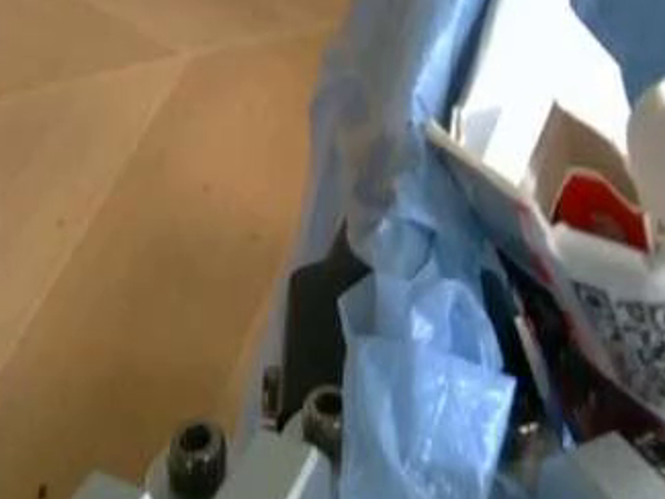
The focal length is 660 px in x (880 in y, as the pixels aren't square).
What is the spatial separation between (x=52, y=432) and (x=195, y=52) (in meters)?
0.270

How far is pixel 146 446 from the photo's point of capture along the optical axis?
43.4 cm

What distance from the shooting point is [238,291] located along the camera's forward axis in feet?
1.605

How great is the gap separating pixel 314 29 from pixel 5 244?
29.6cm

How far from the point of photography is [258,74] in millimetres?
576

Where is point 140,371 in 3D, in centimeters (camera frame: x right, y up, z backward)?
(-13.2, -6.3, -45.4)

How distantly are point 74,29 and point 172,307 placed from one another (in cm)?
22.1

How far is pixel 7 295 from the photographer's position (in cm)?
45.9

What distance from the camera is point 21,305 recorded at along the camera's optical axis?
1.503 feet

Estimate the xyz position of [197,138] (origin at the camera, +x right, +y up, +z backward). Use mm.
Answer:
(-110, 68, -539)

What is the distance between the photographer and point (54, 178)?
1.649 ft

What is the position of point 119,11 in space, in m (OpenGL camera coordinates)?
(-0.187, 0.157, -0.580)

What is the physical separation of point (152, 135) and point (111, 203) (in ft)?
0.189

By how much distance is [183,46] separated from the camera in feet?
1.890

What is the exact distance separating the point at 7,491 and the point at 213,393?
0.443ft

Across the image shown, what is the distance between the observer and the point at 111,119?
533mm

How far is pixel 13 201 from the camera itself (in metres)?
0.490
